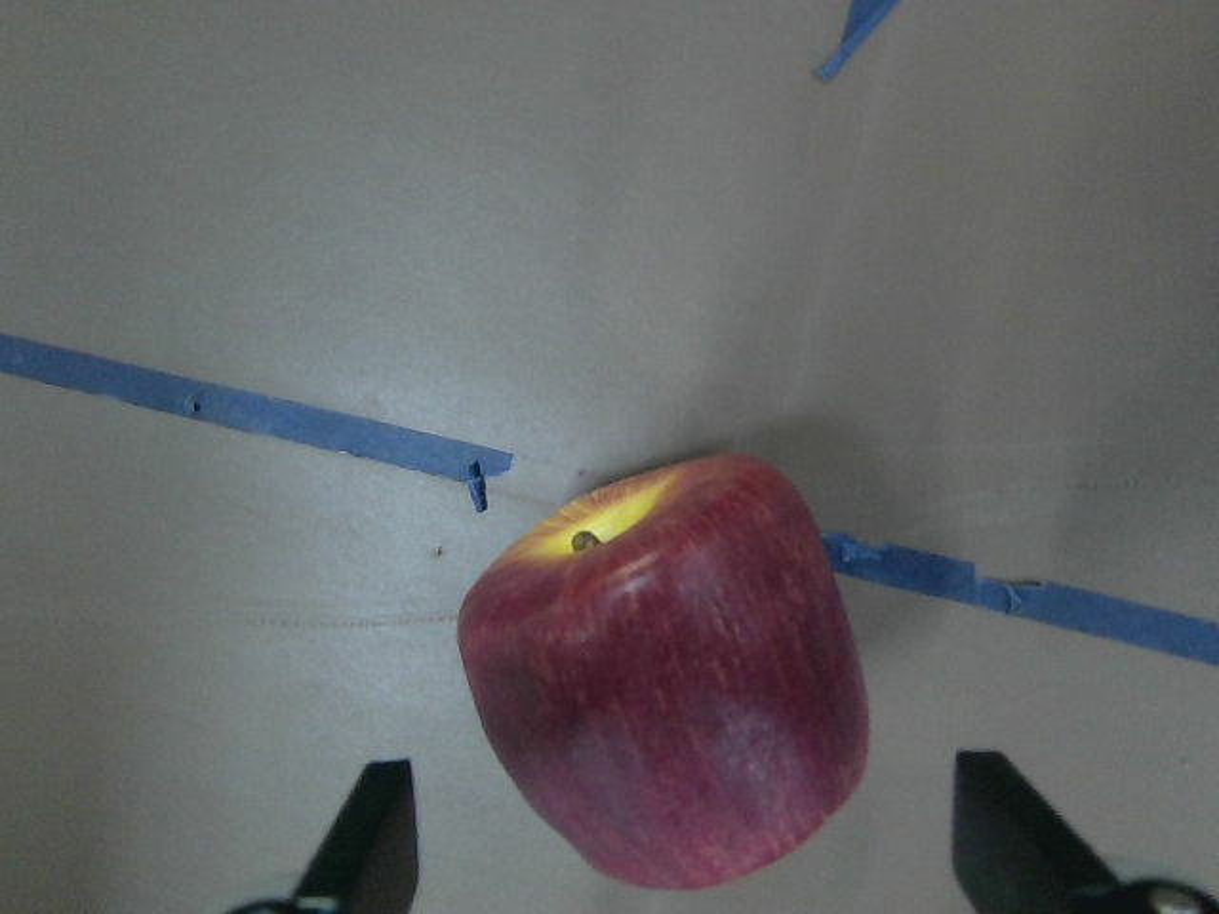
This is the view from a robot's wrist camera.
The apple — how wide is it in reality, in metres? 0.068 meters
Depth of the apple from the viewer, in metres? 0.142 meters
